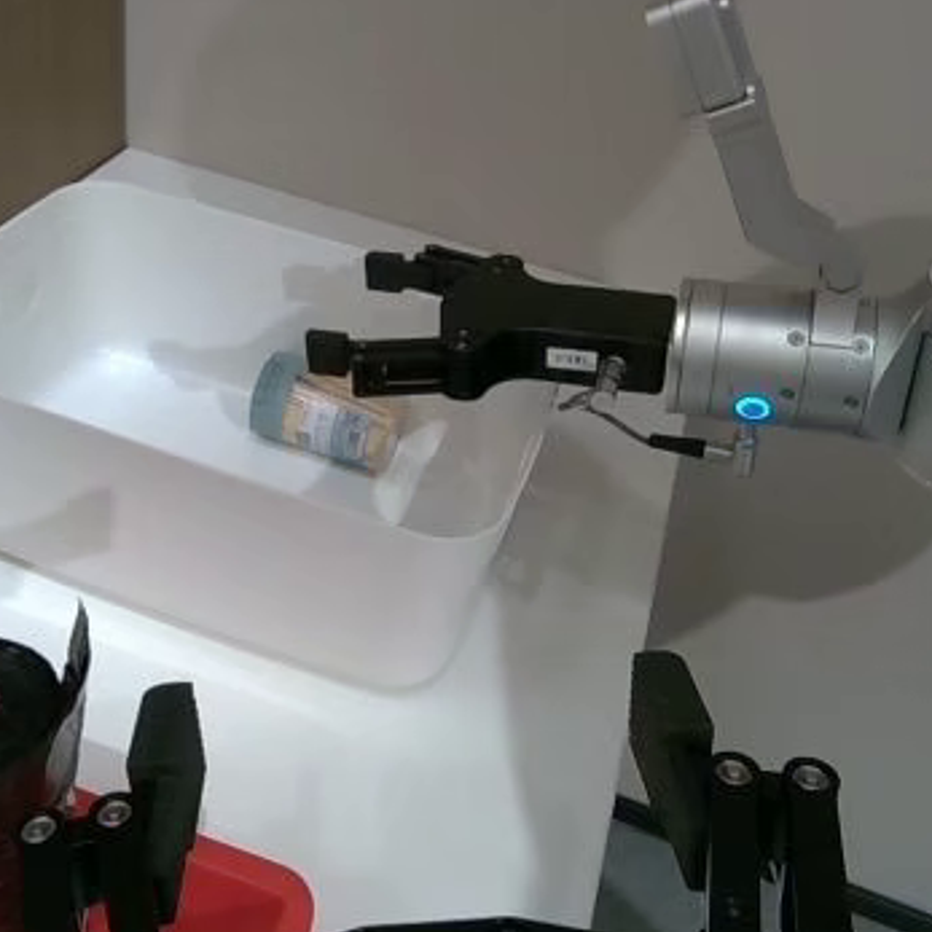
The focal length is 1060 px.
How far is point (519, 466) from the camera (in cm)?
52.6
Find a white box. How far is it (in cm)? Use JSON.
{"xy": [79, 358], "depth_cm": 64.6}
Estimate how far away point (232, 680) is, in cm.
48.5
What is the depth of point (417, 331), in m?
0.597
